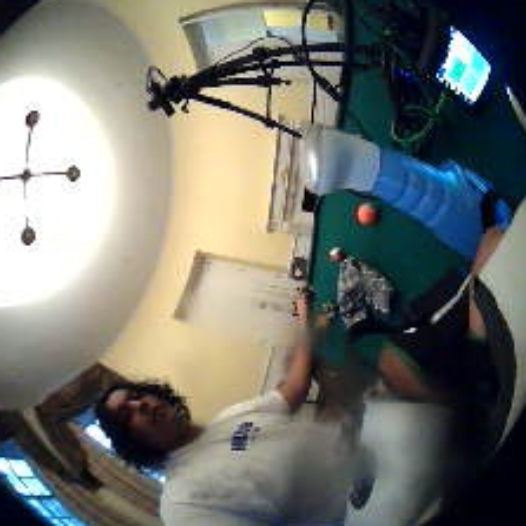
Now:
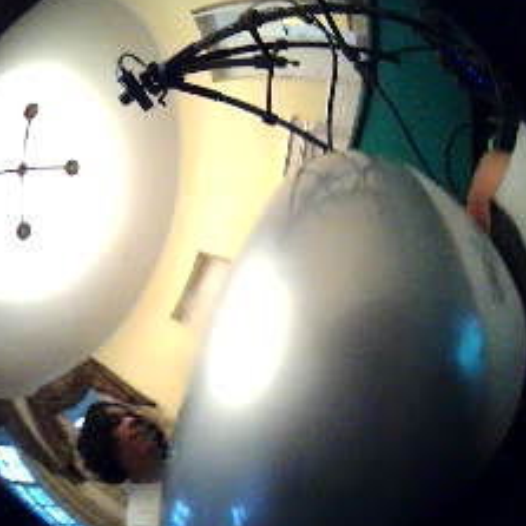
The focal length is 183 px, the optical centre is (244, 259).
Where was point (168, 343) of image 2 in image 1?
[173, 341]
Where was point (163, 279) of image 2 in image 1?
[164, 280]
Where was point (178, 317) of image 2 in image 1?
[180, 316]
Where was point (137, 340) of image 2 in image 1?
[142, 341]
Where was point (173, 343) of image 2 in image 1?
[177, 341]
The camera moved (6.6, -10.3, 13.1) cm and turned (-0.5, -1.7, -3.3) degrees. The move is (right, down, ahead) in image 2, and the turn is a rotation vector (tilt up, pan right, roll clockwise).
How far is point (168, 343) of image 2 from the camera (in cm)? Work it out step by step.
Match in image 1: (173, 341)
Lens distortion: too large to triangulate
Estimated depth ≈ 294.2 cm
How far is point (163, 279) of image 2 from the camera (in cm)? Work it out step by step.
Match in image 1: (164, 280)
Lens distortion: small
Corrected for the turn = (164, 280) rotated by (0.5, 1.7, 3.3) degrees = (169, 274)
Disparity in x = 169 − 163 = 6 px, too small to triangulate
Estimated depth ≈ 381.0 cm
